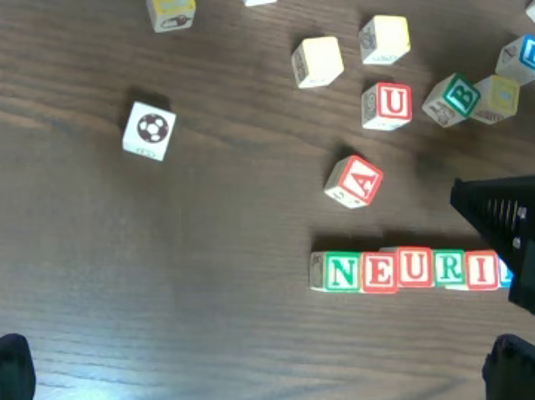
(1) A person faces the camera. To push the yellow-faced cube at 171,2 toward the red-faced cube at 389,97, which way should they slide it, their right or left?
Solution: left
(2) If only the left half of the picture were kept, would the yellow-faced cube at 171,2 be cropped out?
Solution: no
